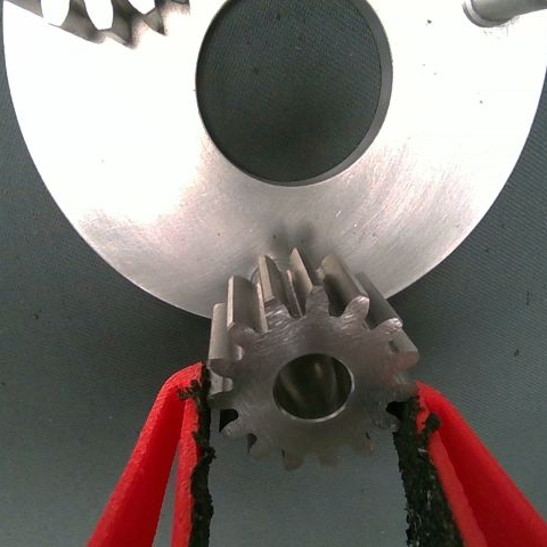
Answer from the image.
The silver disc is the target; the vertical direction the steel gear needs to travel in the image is up.
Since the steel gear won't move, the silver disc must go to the right in the image to meet it.
